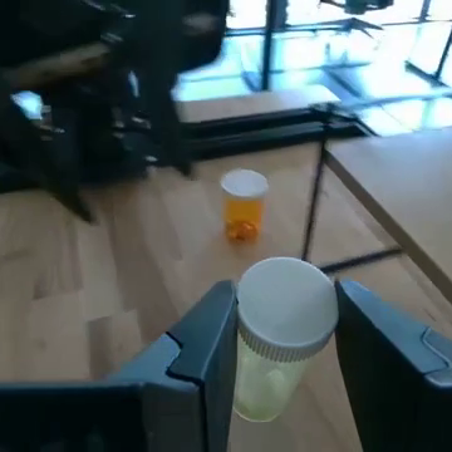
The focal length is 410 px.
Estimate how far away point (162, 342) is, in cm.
7.0
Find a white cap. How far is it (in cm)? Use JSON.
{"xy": [286, 293], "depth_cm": 10.0}
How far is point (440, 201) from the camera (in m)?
0.267
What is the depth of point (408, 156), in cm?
30.7
